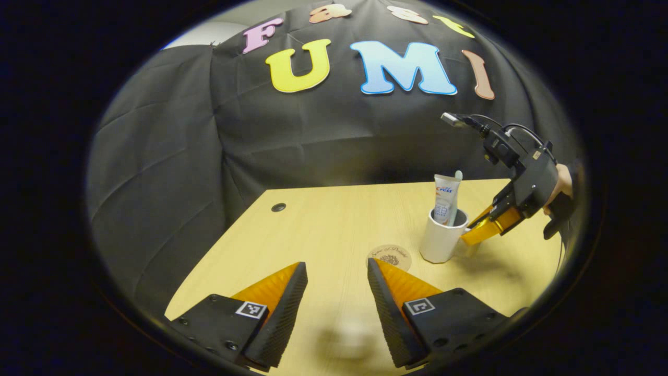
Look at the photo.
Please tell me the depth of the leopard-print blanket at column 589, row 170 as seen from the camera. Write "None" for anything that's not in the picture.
None
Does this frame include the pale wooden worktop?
yes
